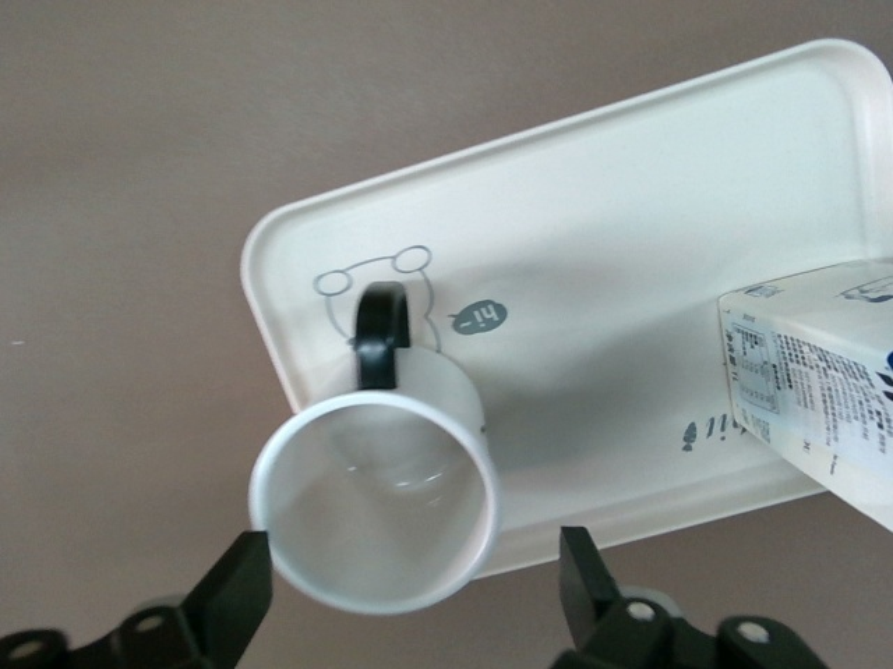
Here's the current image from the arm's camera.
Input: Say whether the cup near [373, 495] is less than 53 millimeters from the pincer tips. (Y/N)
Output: N
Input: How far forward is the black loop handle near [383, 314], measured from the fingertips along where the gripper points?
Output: approximately 2.0 inches
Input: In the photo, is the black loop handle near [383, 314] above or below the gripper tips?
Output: above
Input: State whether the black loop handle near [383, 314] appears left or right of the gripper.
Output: left
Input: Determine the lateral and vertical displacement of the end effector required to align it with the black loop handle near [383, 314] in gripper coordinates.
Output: 0.6 inches to the left, then 2.7 inches up
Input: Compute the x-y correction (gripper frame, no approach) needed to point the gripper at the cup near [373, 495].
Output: 1.2 inches to the left, then 1.2 inches down
